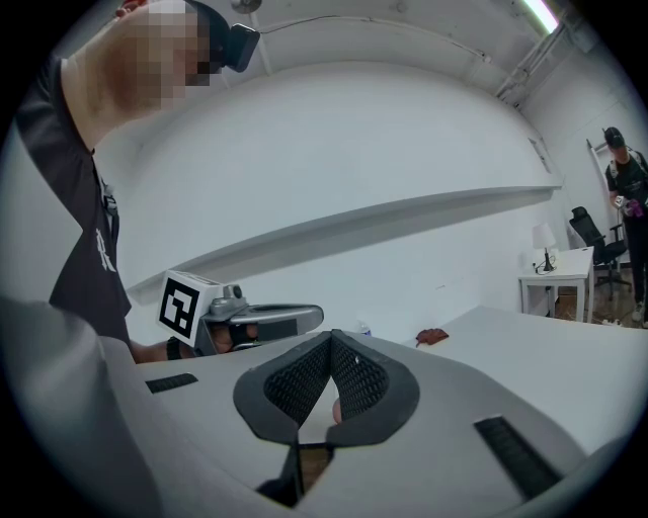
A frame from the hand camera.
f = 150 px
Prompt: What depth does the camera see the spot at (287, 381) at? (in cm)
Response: about 6.3 cm

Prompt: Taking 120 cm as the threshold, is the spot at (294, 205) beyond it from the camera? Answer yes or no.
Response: no

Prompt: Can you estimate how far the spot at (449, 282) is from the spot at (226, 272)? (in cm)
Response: about 113.0 cm

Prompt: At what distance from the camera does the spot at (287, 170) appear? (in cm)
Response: about 57.4 cm

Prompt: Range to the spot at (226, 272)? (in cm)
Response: about 63.2 cm

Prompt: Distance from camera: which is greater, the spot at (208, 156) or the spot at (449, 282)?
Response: the spot at (449, 282)

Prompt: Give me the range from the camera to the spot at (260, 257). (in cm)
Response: about 64.0 cm

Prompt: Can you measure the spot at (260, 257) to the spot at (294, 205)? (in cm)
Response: about 26.6 cm

